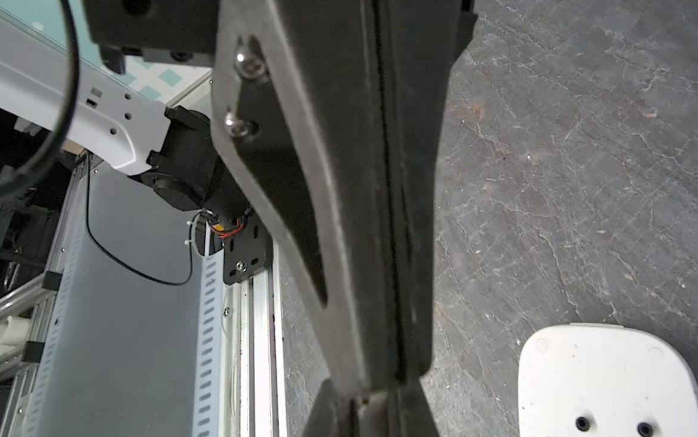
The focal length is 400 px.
The spot at (358, 109) has a depth from the camera of 2.9 inches.
The spot at (108, 230) has a depth from the camera of 28.8 inches.
The spot at (637, 261) has a depth from the camera of 10.5 inches.
The spot at (477, 261) has a depth from the camera of 13.1 inches.
